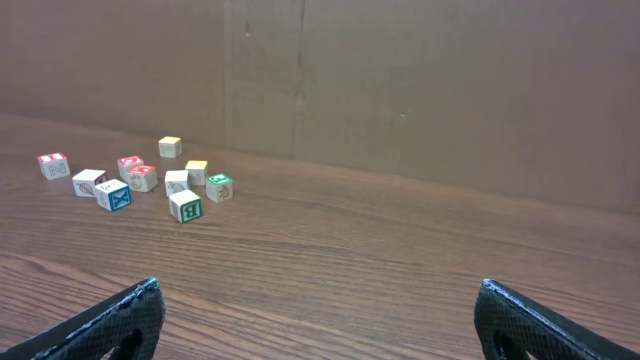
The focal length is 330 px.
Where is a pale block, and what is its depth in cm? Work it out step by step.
Location: (90, 176)
Edge pixels: (90, 169), (90, 196)
Apparent size = 196 - 169 = 27 px
Real size ≈ 3.9 cm
Distance from the camera = focal length * real size / apparent size = 330 * 3.9 / 27 = 47.7 cm
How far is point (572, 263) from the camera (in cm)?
41.9
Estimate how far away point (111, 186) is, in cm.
43.6
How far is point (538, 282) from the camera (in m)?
0.38
